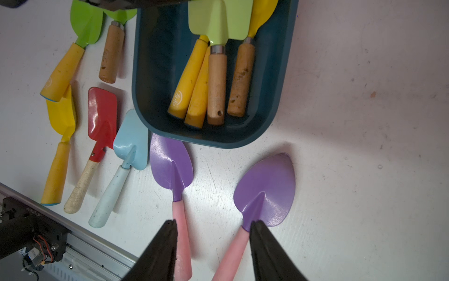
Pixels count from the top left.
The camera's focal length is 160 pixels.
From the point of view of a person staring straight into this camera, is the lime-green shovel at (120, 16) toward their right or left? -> right
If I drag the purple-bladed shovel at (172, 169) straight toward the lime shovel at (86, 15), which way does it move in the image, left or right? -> left
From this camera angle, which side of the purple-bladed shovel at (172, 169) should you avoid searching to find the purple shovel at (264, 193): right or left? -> left
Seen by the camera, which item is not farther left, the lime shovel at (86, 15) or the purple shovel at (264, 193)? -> the purple shovel
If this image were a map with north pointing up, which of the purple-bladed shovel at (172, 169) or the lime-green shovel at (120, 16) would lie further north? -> the lime-green shovel
